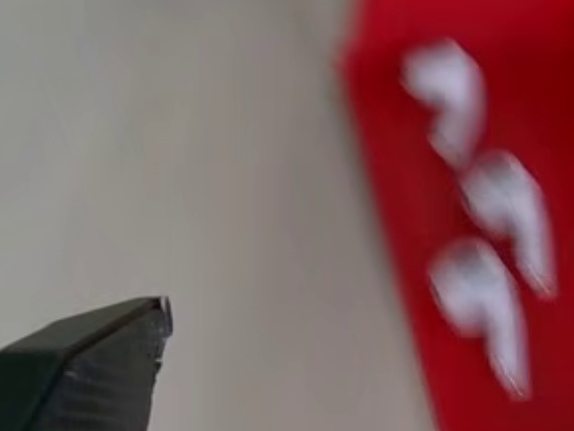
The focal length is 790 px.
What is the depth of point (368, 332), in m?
0.217
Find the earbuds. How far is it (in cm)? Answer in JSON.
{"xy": [471, 287], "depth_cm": 22.1}
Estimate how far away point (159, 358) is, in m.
0.105
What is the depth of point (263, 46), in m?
0.258
